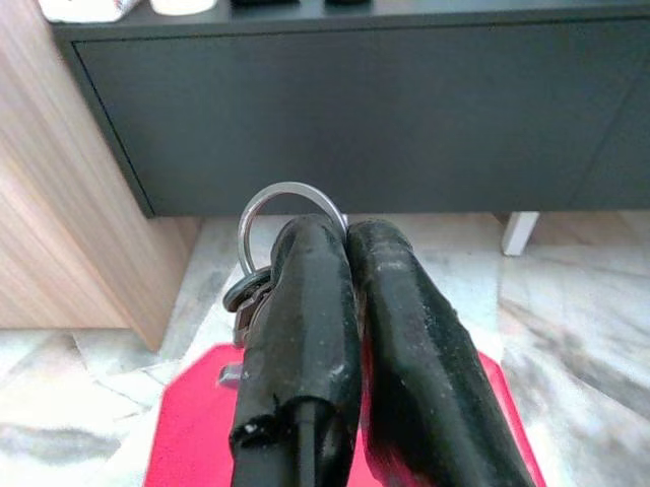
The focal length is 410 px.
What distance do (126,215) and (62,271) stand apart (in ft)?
0.440

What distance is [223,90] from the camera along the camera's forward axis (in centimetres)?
58.7

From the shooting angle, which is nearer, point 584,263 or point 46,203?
point 46,203

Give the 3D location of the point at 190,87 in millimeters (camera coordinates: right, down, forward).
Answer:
(-187, -211, 584)

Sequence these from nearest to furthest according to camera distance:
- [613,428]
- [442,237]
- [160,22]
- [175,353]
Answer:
[160,22] → [613,428] → [175,353] → [442,237]

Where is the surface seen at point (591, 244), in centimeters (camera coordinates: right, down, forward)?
(63.2, 1.8, 96.2)

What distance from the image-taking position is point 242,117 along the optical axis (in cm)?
61.8

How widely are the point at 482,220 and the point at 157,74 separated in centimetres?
80.5

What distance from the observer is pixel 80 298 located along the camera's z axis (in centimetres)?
69.7

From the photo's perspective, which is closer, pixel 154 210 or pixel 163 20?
pixel 163 20

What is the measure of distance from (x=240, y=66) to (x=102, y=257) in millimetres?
364

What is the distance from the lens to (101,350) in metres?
0.842

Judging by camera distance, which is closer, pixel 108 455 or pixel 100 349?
pixel 108 455

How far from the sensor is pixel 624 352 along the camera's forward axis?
30.82 inches

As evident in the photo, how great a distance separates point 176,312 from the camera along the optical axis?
895 mm

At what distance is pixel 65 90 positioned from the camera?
0.570 m

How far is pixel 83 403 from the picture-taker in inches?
30.32

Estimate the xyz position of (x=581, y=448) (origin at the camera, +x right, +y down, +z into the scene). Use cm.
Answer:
(42.7, 35.1, 67.5)

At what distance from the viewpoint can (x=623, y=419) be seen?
27.64 inches

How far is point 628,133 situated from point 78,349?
106.5 centimetres

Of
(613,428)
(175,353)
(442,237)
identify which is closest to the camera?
(613,428)

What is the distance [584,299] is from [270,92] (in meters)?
0.762

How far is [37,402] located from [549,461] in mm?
916
